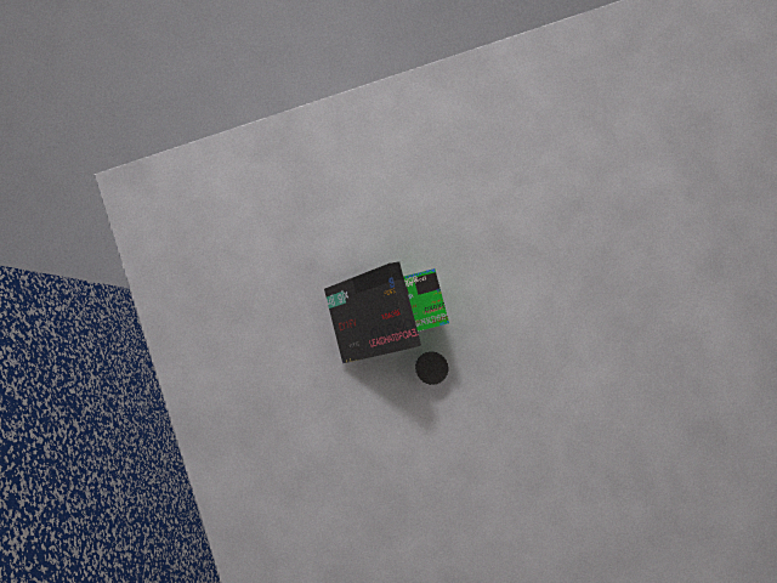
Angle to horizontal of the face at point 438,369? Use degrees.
0°
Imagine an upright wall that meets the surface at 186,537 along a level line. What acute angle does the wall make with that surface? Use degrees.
0°
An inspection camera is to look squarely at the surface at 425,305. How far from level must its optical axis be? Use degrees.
90°
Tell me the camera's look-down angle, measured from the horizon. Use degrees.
86°
